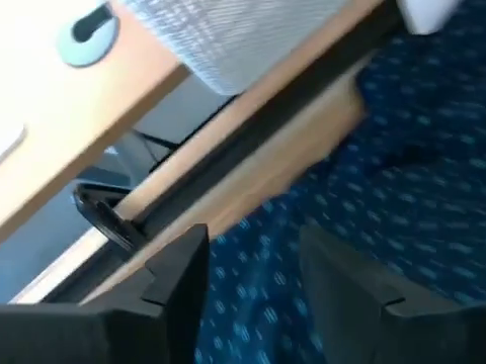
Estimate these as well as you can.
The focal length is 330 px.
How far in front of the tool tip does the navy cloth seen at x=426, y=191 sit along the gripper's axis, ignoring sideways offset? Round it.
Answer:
The navy cloth seen at x=426, y=191 is 11 centimetres ahead.
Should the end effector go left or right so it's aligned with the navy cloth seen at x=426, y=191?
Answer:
From what I can see, right.
